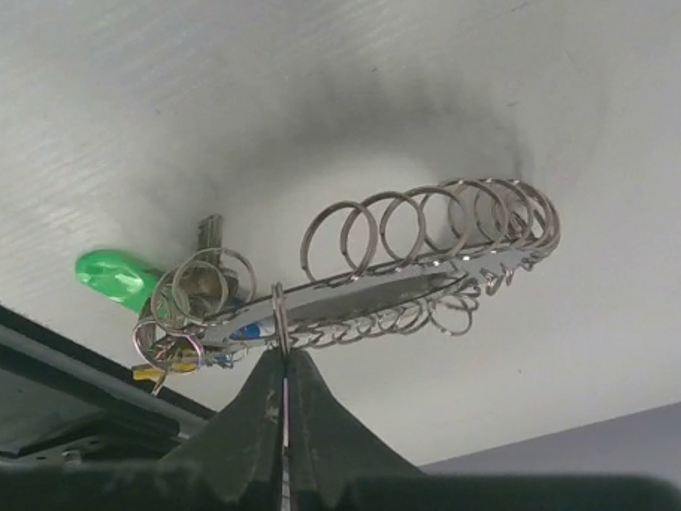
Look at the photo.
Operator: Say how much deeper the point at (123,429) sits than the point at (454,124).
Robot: roughly 16.4 centimeters
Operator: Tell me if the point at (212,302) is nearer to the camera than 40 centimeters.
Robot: yes
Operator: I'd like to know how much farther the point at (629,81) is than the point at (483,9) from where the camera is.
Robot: roughly 3.3 centimeters
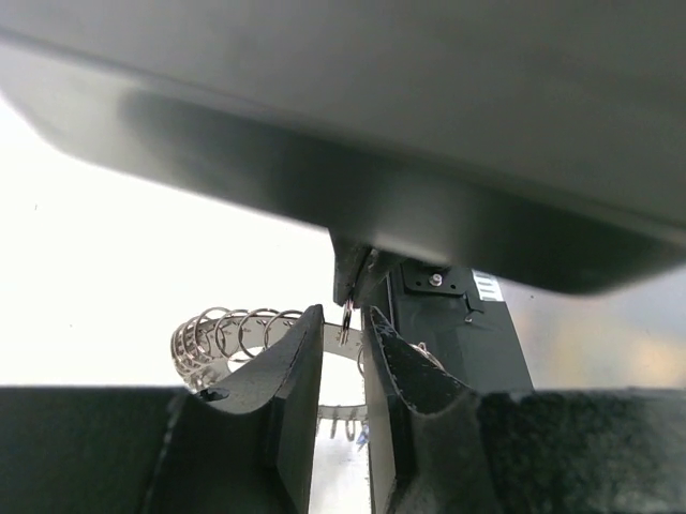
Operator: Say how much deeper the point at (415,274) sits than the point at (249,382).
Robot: roughly 38.3 centimeters
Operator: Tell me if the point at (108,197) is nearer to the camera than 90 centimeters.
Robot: yes
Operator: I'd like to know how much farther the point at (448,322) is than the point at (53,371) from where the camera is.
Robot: roughly 10.1 centimeters
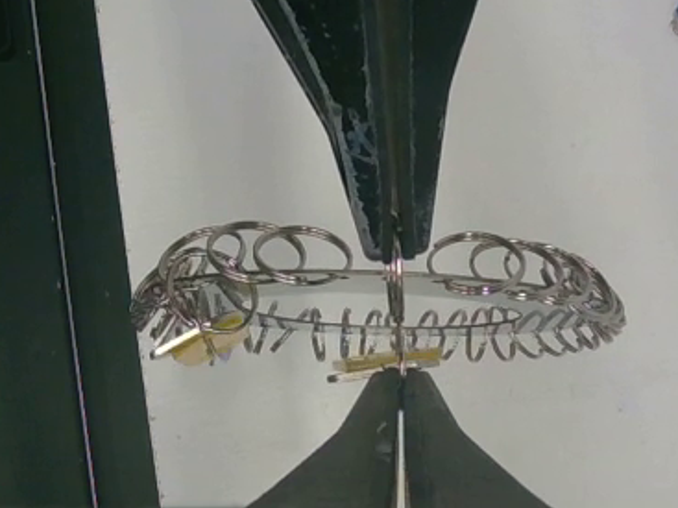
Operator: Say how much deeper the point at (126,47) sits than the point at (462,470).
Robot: roughly 38.5 centimeters
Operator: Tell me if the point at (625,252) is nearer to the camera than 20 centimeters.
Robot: no
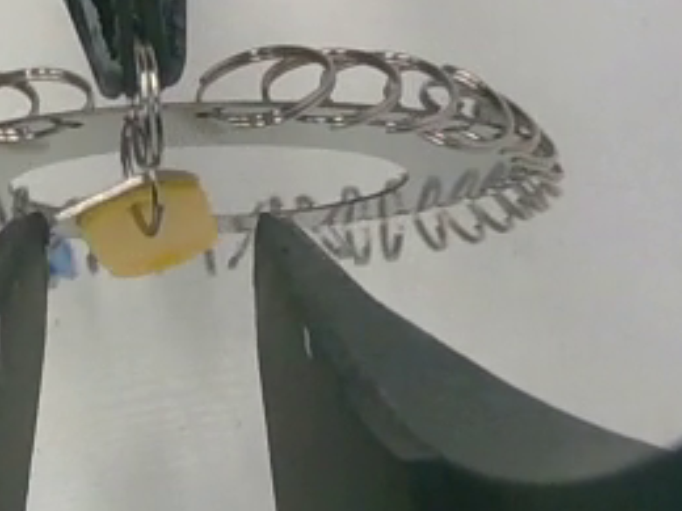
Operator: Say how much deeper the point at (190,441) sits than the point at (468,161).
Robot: roughly 22.3 centimeters
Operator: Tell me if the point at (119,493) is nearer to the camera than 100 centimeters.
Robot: yes
